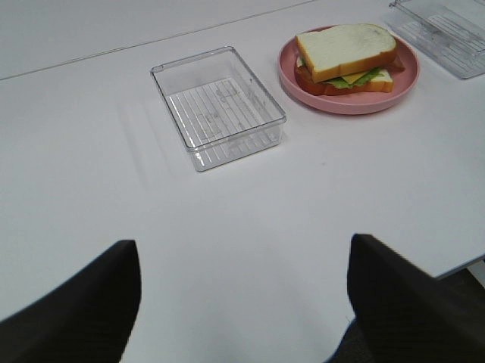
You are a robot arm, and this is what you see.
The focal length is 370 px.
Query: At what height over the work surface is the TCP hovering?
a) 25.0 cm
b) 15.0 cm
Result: a)
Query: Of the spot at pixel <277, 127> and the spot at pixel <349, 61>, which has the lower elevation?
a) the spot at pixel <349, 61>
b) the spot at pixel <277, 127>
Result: b)
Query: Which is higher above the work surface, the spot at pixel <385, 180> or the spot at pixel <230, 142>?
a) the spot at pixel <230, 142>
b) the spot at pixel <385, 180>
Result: a)
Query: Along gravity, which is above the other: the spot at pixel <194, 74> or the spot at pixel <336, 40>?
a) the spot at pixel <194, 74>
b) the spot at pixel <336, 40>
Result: b)
